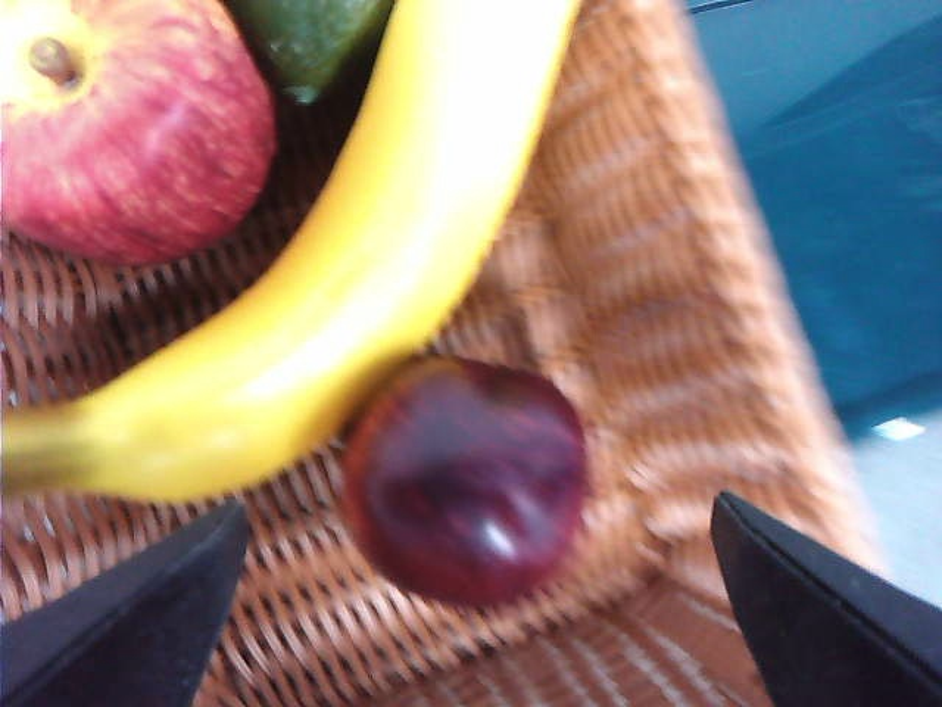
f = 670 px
Prompt: I'm trying to figure out the layout here. Is the red apple on the left or the right of the plum in the photo?
Response: Left

Prompt: From the yellow banana located at (x=337, y=279) to the plum located at (x=464, y=480): what is the 3D move in camera-relative left/right, up/down and forward/back? Answer in meters.
Response: Right: 0.030 m, down: 0.044 m, back: 0.018 m

Prompt: Which vertical direction in the frame gets the red apple over to the plum?
Response: Down

Prompt: is the yellow banana down or up from the green fruit located at (x=302, y=37) in the photo? one word answer
Response: Down

Prompt: In the picture, would the green fruit located at (x=302, y=37) be moved right or left to get to the plum?
Response: Right

Prompt: In the direction the gripper is pointing, would moving 0.03 m take the fingertips beyond the green fruit located at (x=302, y=37)?
Response: No

